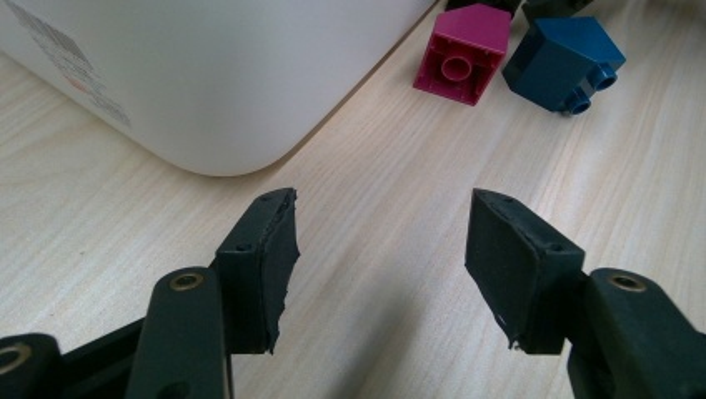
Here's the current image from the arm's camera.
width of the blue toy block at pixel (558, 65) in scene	4.2 centimetres
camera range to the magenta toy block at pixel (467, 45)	14.8 centimetres
